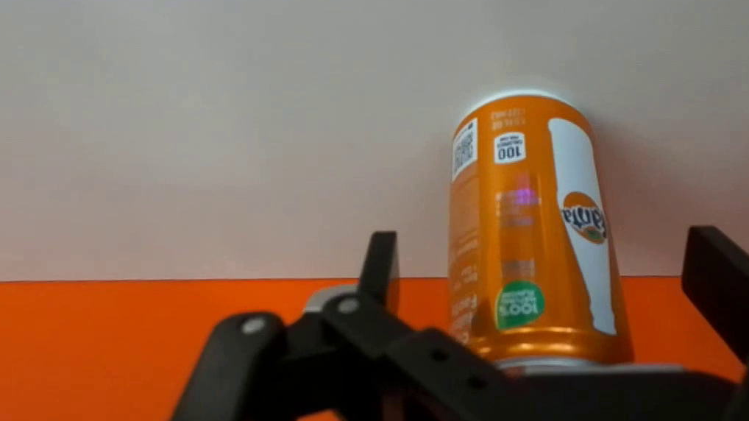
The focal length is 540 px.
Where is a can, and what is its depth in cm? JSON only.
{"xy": [535, 288], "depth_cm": 15.0}
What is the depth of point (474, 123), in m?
0.197
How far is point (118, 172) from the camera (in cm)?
24.5
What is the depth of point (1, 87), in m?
0.206
